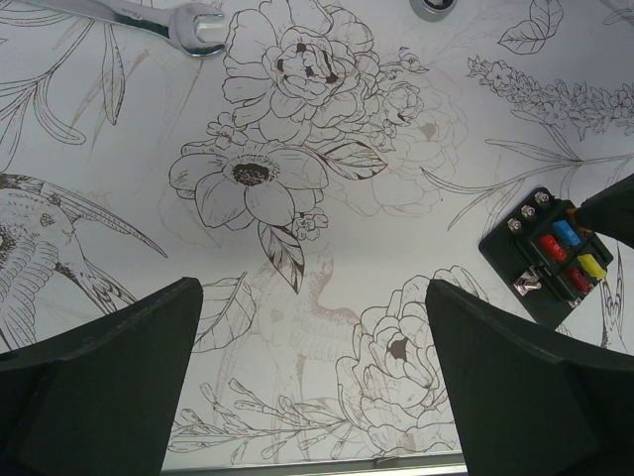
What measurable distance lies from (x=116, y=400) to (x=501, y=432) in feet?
0.29

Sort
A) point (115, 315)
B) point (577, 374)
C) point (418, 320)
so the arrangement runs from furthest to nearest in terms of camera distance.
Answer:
point (418, 320) > point (115, 315) > point (577, 374)

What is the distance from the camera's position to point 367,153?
267 millimetres

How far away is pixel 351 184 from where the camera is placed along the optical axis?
26.4 cm

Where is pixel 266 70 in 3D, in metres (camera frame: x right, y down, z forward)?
(-0.034, -0.112, 0.256)

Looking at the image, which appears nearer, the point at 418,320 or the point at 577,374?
the point at 577,374

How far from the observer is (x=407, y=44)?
275 mm

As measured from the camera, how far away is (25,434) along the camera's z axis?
0.06 metres

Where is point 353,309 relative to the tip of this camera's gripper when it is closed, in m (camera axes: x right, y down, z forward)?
(0.030, 0.029, 0.111)

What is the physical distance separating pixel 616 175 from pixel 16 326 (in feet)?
1.42

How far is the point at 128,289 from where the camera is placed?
0.24m

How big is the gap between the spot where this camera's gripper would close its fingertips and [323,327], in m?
0.12

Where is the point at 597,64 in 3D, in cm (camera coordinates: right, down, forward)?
(22.2, -13.8, 30.4)

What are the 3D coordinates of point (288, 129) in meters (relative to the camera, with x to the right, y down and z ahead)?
(-0.019, -0.073, 0.258)

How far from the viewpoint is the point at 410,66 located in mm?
275

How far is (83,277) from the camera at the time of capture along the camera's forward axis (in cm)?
23.2

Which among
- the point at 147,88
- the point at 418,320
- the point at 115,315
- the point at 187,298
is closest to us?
the point at 115,315

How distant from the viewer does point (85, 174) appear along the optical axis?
0.768 feet

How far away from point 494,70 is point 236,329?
0.26m

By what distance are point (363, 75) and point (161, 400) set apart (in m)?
0.24

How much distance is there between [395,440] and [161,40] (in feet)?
1.00

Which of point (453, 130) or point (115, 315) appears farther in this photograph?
point (453, 130)

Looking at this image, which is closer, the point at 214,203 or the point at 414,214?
the point at 214,203

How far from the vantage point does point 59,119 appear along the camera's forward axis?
232 mm

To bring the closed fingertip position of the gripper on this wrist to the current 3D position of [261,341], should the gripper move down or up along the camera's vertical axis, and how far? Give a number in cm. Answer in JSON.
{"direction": "down", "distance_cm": 4.8}

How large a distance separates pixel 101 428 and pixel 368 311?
0.649 ft

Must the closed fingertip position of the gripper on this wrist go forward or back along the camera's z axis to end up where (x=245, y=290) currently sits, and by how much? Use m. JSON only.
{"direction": "forward", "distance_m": 0.099}
